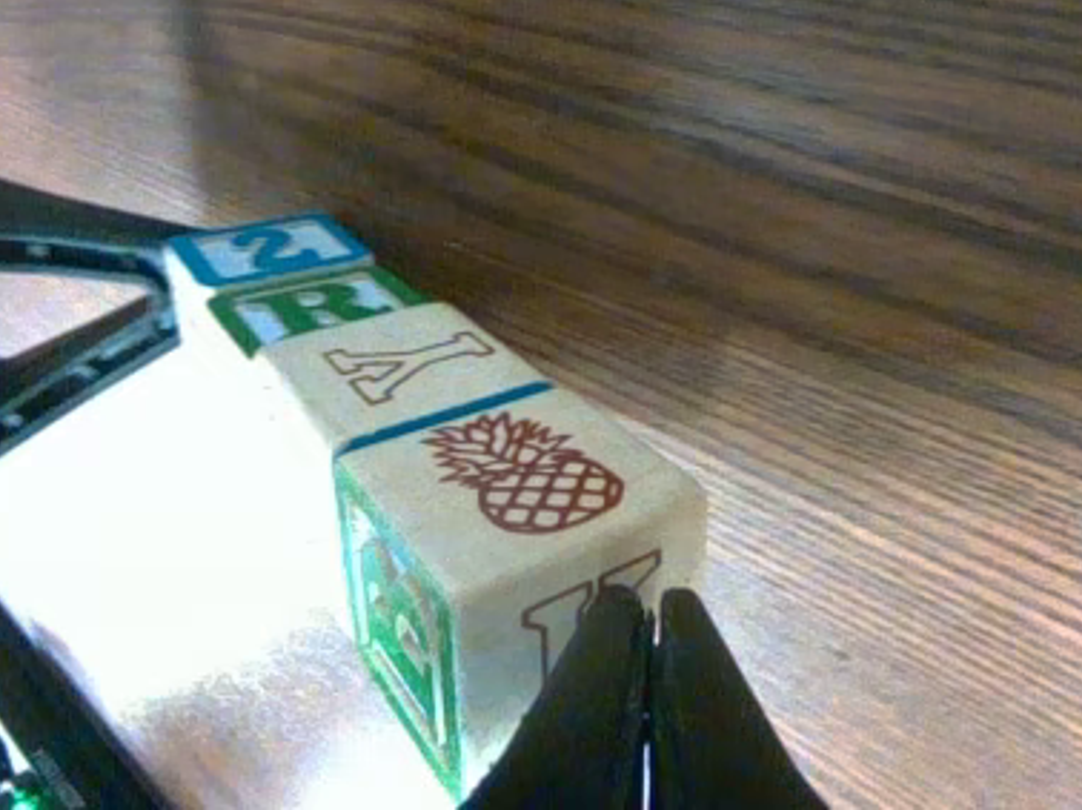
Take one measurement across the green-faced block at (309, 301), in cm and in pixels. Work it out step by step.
Actual size ≈ 2.8 cm
Edge pixels: (224, 327), (394, 277)
Apparent size = √((394 - 224)² + (327 - 277)²) = 177 px
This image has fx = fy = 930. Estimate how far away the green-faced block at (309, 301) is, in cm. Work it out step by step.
Depth = focal length × actual size / apparent size = 930 × 2.8 / 177 = 14.7 cm
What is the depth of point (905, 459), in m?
0.12
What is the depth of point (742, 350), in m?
0.13
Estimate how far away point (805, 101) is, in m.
0.11
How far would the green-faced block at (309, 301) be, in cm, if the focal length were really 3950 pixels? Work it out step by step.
Depth = focal length × actual size / apparent size = 3950 × 2.8 / 177 = 62.5 cm
